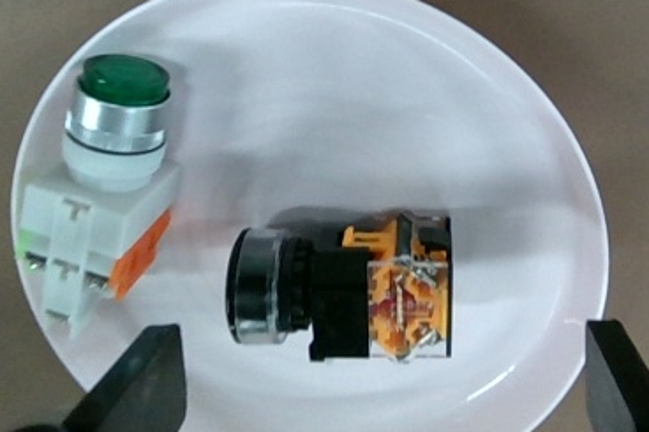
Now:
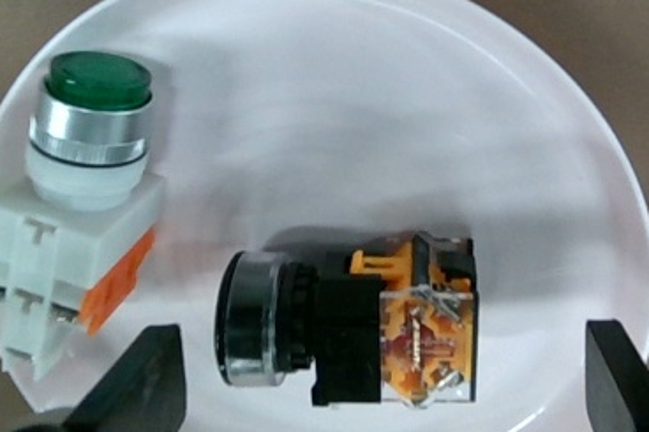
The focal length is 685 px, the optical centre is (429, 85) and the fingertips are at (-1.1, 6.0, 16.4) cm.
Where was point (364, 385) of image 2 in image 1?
[354, 342]
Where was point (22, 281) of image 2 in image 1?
[60, 252]
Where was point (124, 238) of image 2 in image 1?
[146, 216]
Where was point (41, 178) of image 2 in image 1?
[76, 164]
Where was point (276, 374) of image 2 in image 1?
[278, 334]
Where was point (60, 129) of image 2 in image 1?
[93, 122]
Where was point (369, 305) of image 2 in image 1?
[358, 273]
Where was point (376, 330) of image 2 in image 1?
[365, 295]
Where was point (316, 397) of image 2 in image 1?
[313, 353]
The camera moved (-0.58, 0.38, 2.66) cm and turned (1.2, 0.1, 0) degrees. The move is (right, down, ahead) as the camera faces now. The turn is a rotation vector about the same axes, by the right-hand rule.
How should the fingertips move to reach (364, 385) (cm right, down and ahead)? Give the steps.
In image 1: (354, 342)
Lens distortion: small
Corrected for the turn = (354, 342) rotated by (-1.2, -0.1, 0) degrees = (352, 359)
Shift in y = 359 - 385 = -26 px
Pixels from centre = 359 - 85 = 274 px
Depth = (focal length * move down - pixels from centre * move ahead) / shift = (685 * 0.38 - 274 * 2.66) / (-26) = (260.3 - 728.84) / (-26) = -468.54 / (-26) = 18.0 cm
Right of the camera = (x - centre x) * depth / focal length = (364 - 429) * 18.0 / 685 = -1.7 cm
Down from the camera = (y - centre y) * depth / focal length = (385 - 85) * 18.0 / 685 = 7.9 cm
Offset = (right, down, depth) - fingertips = (-1.7, 7.9, 18.0) - (-1.1, 6.0, 16.4) = (-0.6, 1.9, 1.6) cm
Between the fingers? no
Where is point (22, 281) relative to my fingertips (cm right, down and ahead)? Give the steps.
In image 1: (60, 252)
Lens distortion: small
Corrected for the turn = (60, 252) rotated by (-1.2, -0.1, 0) degrees = (56, 267)
Shift in x = 56 - 22 = 34 px
Pixels from centre = 56 - 429 = -373 px
Depth = (focal length * move right - pixels from centre * move ahead) / shift = (685 * (-0.58) - (-373) * 2.66) / 34 = (-397.3 - (-992.18)) / 34 = 594.88 / 34 = 17.5 cm
Right of the camera = (x - centre x) * depth / focal length = (22 - 429) * 17.5 / 685 = -10.4 cm
Down from the camera = (y - centre y) * depth / focal length = (281 - 85) * 17.5 / 685 = 5.0 cm
Offset = (right, down, depth) - fingertips = (-10.4, 5.0, 17.5) - (-1.1, 6.0, 16.4) = (-9.3, -1.0, 1.1) cm
Between the fingers? no
